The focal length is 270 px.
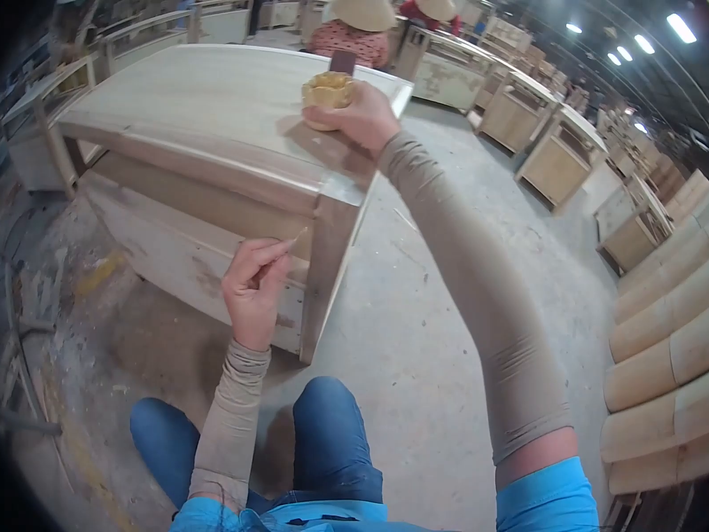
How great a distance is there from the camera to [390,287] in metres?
1.082

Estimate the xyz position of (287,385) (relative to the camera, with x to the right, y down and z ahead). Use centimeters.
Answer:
(-21.7, 37.4, 77.9)

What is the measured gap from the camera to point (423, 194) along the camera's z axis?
23.2 cm

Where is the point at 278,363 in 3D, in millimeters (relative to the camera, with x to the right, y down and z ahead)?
(-229, 290, 758)

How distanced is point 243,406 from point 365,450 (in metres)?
0.354

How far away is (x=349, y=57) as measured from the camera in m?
0.286

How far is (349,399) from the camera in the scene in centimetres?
57.1

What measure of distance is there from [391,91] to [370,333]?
776mm

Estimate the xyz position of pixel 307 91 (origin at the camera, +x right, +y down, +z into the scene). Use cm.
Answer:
(-5.8, -19.8, 26.2)

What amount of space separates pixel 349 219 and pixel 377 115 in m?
0.110

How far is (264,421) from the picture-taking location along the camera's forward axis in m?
0.696

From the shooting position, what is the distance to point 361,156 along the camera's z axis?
0.942ft

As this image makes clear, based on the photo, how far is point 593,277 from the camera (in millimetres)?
1455

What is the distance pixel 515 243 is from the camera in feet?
4.438

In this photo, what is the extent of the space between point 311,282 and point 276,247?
0.127 metres

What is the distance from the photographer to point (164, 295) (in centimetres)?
86.1

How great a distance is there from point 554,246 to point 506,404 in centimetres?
187.0

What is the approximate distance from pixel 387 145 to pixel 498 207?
61.23 inches
